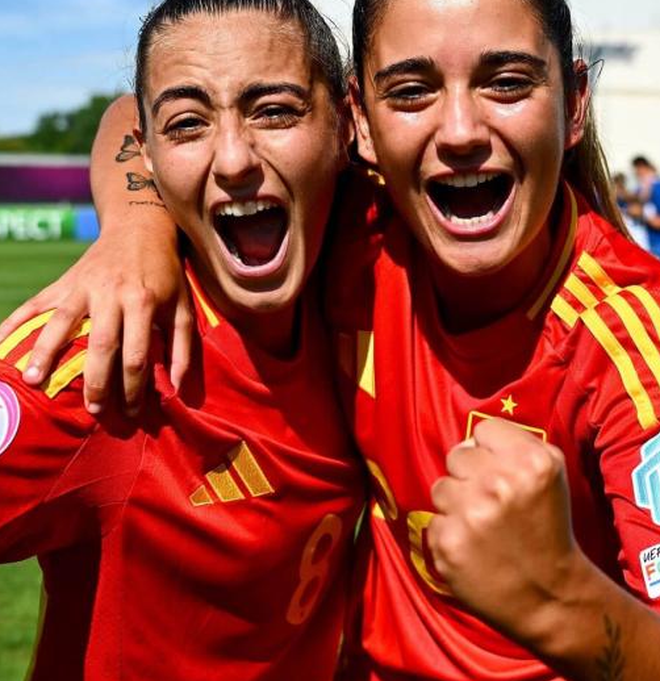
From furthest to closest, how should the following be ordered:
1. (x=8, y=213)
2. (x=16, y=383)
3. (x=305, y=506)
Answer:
(x=8, y=213), (x=305, y=506), (x=16, y=383)

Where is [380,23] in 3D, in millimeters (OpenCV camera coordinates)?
(106, -664, 2654)

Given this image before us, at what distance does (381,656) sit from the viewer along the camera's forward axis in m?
3.01

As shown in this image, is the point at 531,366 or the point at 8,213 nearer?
the point at 531,366

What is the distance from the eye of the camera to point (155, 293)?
8.65 ft

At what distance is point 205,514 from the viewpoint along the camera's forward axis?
261cm

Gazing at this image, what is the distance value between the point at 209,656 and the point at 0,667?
3.17 m

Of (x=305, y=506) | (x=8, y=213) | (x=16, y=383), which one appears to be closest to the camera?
(x=16, y=383)

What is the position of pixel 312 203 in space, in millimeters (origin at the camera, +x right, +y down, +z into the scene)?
(-38, -298, 2755)

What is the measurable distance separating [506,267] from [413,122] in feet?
1.30

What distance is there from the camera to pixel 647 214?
17.4m

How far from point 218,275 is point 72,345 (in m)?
0.39

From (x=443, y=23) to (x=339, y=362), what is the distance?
2.70 feet

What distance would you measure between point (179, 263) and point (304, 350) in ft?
1.12

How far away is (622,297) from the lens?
2.53m

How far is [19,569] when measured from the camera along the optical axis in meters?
7.09

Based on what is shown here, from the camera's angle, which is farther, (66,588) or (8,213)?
(8,213)

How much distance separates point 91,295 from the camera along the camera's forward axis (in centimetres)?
261

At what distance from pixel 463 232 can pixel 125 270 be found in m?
0.71

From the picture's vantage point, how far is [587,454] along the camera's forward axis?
2.53m

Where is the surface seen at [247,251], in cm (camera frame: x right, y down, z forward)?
(-18, -20, 280)

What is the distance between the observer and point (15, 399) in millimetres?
2348

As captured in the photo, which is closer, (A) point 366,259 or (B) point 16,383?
(B) point 16,383
